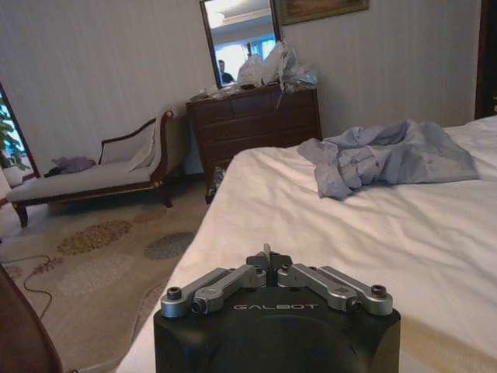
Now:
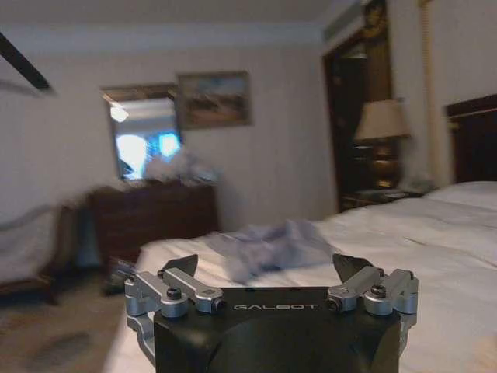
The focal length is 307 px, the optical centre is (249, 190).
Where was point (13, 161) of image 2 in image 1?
[124, 73]
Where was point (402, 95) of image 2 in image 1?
out of view
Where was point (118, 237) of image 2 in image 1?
[218, 146]
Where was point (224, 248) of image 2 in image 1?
[319, 156]
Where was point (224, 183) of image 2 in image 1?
[328, 86]
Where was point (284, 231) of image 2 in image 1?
[402, 135]
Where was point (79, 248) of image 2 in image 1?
[186, 156]
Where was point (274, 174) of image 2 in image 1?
[392, 73]
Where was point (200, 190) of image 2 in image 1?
[301, 96]
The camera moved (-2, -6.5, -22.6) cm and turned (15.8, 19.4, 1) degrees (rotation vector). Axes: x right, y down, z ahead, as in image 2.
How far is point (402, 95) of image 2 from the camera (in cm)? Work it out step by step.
In image 1: out of view, so can't triangulate
Estimated depth ≈ 258.7 cm
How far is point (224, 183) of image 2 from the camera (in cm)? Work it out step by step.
In image 1: (328, 86)
Lens distortion: small
With the camera's turn undone = (328, 86) rotated by (-15.8, -19.4, -1) degrees = (219, 176)
Parallax in y = 176 - 183 = -7 px, too small to triangulate
Estimated depth ≈ 358.6 cm
